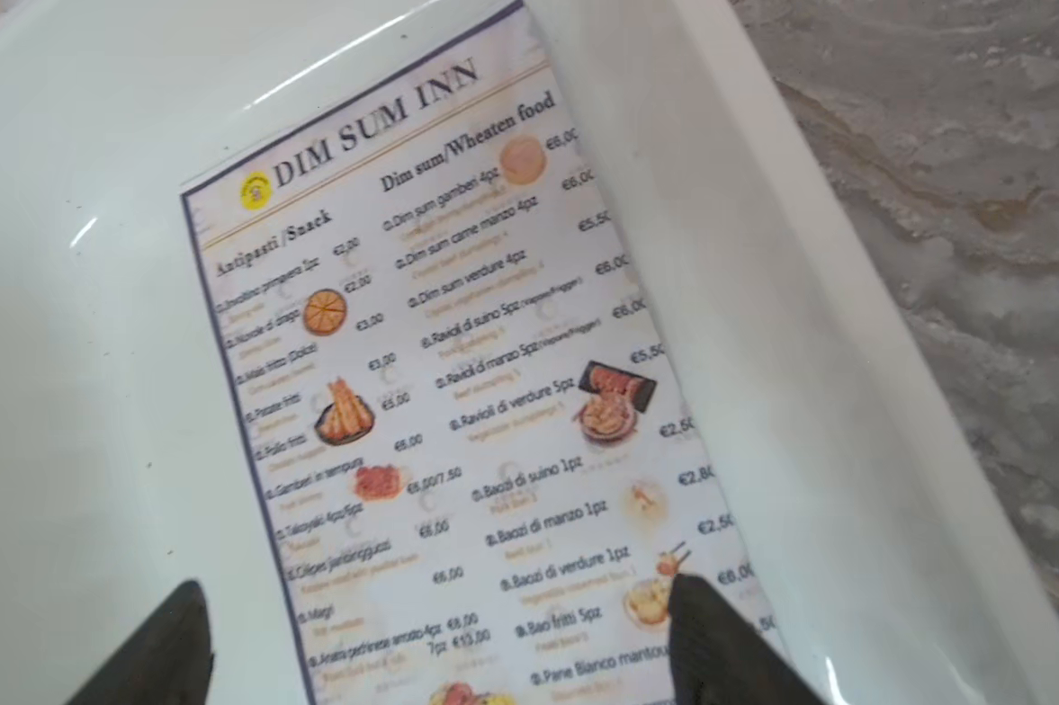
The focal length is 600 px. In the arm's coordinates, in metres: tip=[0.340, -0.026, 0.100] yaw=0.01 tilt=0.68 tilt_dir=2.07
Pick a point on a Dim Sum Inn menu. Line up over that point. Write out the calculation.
Dim Sum Inn menu: pixel (489, 490)
Where the gripper would land: (553, 498)
Gap right in the image ≈ -0.019 m
Gap up in the image ≈ 0.001 m
Image right, in the arm's axes = (cos(yaw), sin(yaw)) = (cos(0.01), sin(0.01)) = (1.000, 0.010)
Image up, in the arm's axes = (-sin(yaw), cos(yaw)) = (-0.010, 1.000)
Move = gap right × image right + gap up × image up = -0.019 × (1.000, 0.010) + 0.001 × (-0.010, 1.000) = (-0.019, 0.001) m
Target = tip + move = (0.340, -0.026) + (-0.019, 0.001) = (0.321, -0.025) m
Length of the move = √((-0.019)² + 0.001²) = 0.019 m
Lined up before moving (within 0.02 m)? 0.019 < 0.02, so yes
